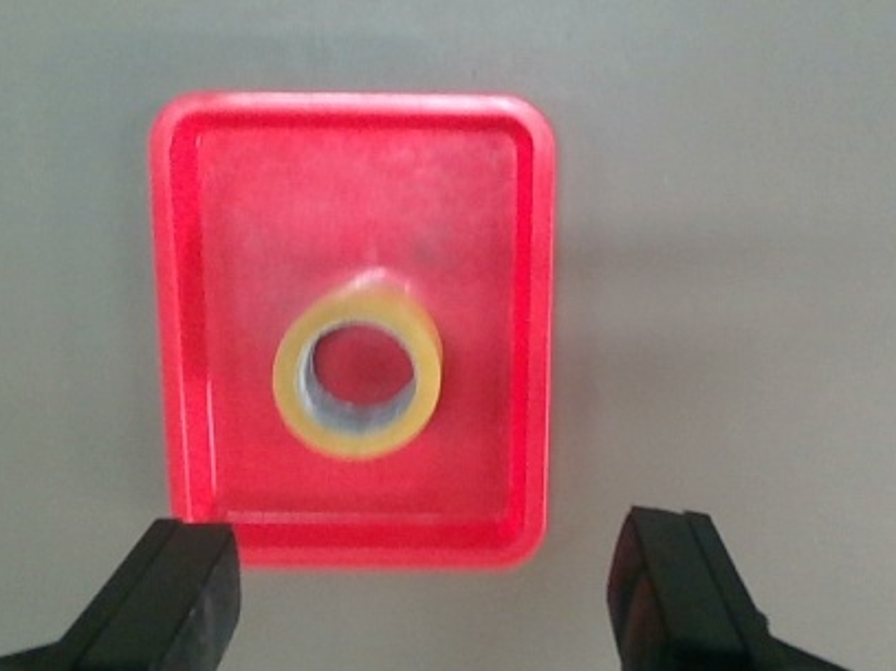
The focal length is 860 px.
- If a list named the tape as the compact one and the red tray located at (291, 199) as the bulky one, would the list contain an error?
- no
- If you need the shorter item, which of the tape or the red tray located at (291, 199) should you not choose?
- the red tray
